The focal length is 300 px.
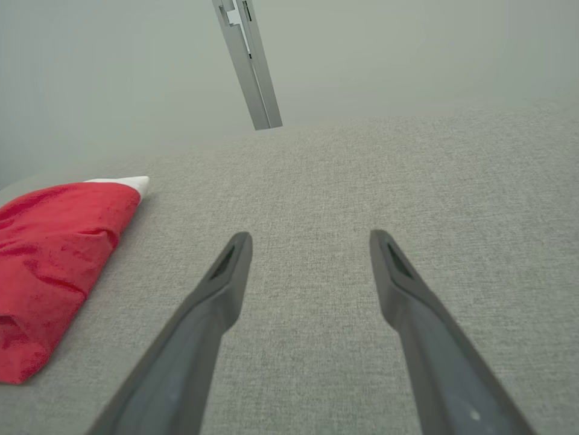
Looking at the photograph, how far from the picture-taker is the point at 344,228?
8.42 inches

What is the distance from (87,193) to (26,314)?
0.368 ft

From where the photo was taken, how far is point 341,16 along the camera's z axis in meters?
0.554

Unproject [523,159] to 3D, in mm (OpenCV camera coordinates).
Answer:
(188, -47, 229)

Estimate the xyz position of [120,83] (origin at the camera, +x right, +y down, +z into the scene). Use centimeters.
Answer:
(-40.4, -32.0, 71.3)

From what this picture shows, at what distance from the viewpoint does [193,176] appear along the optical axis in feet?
1.081

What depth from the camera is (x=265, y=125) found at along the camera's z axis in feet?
2.404

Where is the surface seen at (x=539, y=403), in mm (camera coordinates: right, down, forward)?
(106, 79, 119)

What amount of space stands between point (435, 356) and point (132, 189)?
0.285m

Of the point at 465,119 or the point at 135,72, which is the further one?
the point at 135,72

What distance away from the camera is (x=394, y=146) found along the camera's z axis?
285 millimetres

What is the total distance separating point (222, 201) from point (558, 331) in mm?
247

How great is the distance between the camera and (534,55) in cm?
53.2

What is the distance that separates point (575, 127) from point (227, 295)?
335 mm

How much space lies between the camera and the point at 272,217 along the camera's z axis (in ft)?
0.789

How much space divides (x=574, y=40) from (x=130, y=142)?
1016 mm

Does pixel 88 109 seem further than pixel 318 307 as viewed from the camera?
Yes

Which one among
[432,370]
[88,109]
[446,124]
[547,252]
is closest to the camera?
[432,370]

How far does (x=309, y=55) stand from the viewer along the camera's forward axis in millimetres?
611

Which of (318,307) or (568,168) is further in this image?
(568,168)

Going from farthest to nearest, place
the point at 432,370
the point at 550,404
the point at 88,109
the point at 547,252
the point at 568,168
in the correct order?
1. the point at 88,109
2. the point at 568,168
3. the point at 547,252
4. the point at 550,404
5. the point at 432,370

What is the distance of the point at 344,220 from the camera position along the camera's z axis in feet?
0.723

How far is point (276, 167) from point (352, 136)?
93 millimetres
